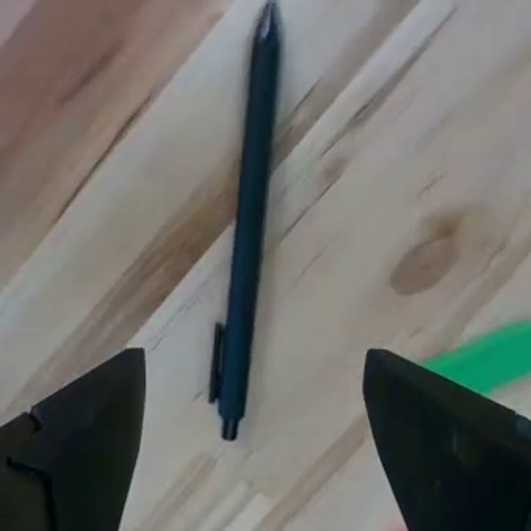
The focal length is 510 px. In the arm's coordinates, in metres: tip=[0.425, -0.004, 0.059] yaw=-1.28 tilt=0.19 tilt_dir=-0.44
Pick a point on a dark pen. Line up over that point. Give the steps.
Dark pen: at (246, 235)
Where the gripper would land: (221, 300)
Error right in the picture ≈ 0.008 m
Error up in the picture ≈ 0.023 m
Picture right, in the arm's axes = (cos(yaw), sin(yaw)) = (cos(-1.28), sin(-1.28)) = (0.287, -0.958)
Picture up, in the arm's axes = (-sin(yaw), cos(yaw)) = (0.958, 0.287)
Move = error right · picture right + error up · picture up = 0.008 · (0.287, -0.958) + 0.023 · (0.958, 0.287) = (0.024, -0.001) m
Target = tip + move = (0.425, -0.004) + (0.024, -0.001) = (0.449, -0.005) m
Length of the move = √(0.024² + (-0.001)²) = 0.024 m
Lined up to begin with (within 0.02 m)? 0.024 ≥ 0.02, so no
